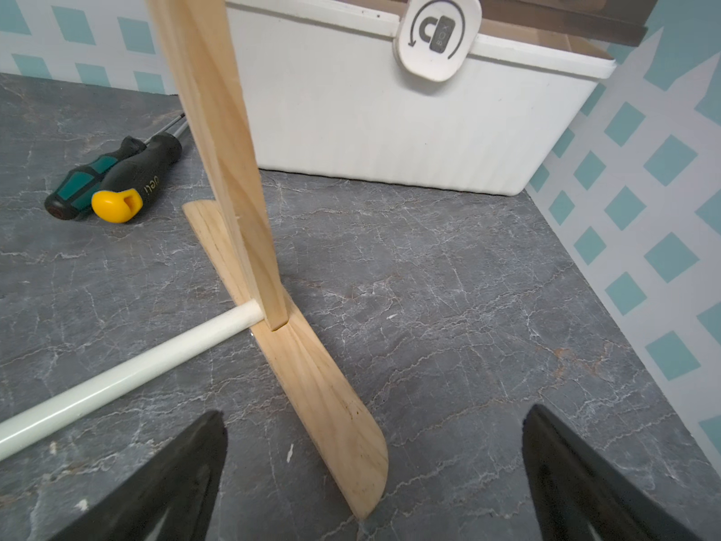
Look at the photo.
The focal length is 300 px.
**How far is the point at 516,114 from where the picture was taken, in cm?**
26.9

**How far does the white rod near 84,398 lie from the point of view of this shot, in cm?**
14.6

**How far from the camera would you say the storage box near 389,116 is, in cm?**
25.7

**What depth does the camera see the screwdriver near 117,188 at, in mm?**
218

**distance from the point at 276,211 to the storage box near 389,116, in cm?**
12.4

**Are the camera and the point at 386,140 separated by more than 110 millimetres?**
yes

